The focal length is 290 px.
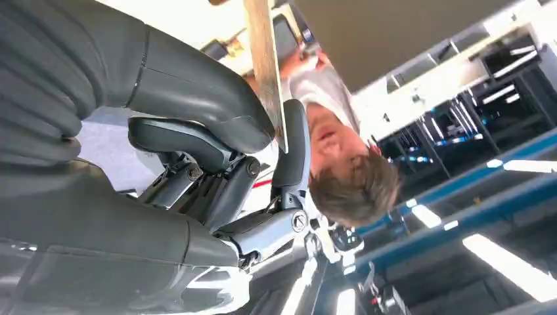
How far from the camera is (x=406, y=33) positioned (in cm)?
35.7

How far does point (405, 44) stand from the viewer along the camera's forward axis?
0.353 m

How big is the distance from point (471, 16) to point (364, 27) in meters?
0.124

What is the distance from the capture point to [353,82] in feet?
1.201

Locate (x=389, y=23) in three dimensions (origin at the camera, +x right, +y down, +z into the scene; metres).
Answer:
(0.144, -0.177, 0.368)

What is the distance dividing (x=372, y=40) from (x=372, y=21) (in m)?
0.029

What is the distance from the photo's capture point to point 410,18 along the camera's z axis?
360mm

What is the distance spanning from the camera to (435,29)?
34.5cm

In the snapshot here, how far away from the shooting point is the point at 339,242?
201.1 centimetres

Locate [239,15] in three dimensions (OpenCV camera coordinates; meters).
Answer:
(-0.068, -0.247, 0.485)

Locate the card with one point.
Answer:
(266, 65)

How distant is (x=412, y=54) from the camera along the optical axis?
1.138ft

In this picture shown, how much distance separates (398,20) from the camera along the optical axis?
0.365 m
